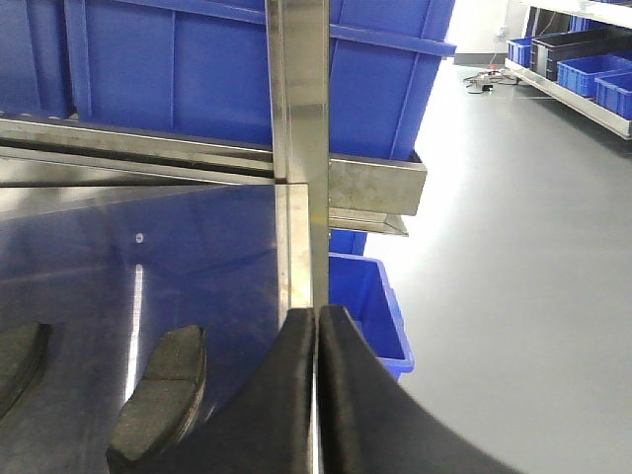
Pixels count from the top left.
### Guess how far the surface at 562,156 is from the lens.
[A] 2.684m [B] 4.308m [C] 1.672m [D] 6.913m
A

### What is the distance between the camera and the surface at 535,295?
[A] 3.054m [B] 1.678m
B

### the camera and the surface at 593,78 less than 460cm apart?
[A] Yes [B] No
A

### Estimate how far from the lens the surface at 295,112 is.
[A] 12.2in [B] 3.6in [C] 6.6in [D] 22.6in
D

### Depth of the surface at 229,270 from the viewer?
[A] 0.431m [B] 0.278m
A

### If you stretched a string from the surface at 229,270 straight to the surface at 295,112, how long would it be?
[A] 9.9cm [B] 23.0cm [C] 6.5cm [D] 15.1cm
B

